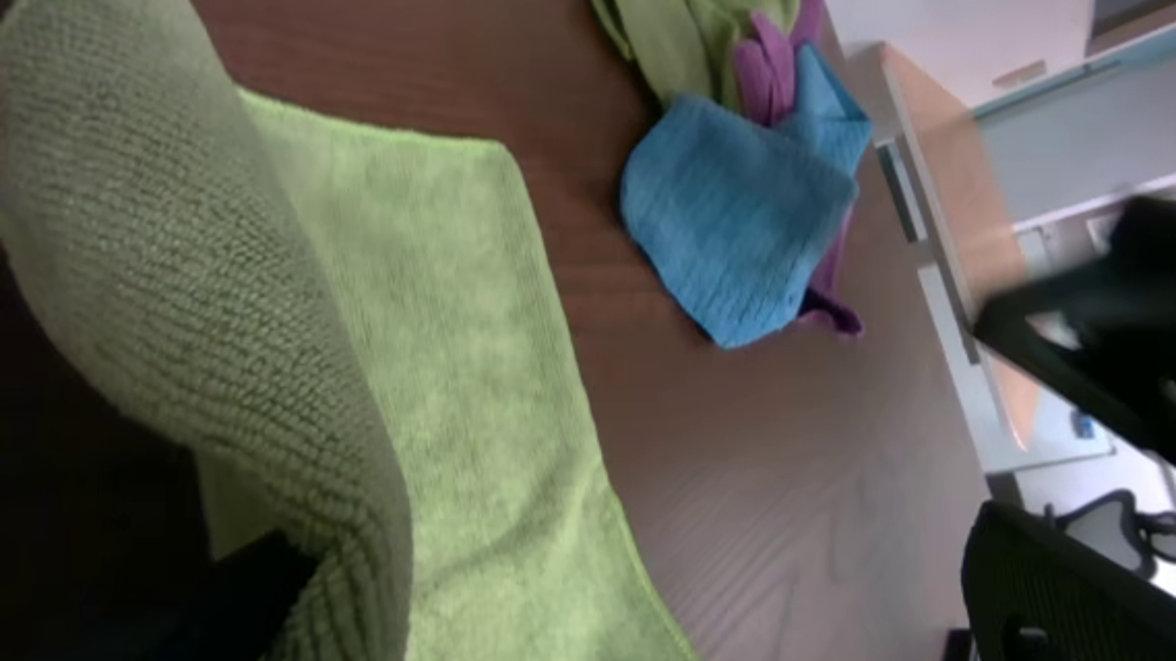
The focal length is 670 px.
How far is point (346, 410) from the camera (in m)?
0.09
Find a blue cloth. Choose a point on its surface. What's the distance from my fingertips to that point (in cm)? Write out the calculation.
Where the fingertips would meet: pixel (659, 534), depth ≈ 9.5 cm
Blue cloth: pixel (736, 189), depth ≈ 43.2 cm
Forward = object depth - fingertip depth = 43.2 - 9.5 = 33.7 cm
Right of the fingertips ≈ 4.6 cm
Down from the fingertips ≈ -10.3 cm
Distance = sqrt(forward^2 + right^2 + down^2) = sqrt(33.7^2 + 4.6^2 + (-10.3)^2) = 35.5 cm
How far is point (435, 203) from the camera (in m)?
0.26
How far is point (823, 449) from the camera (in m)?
0.52
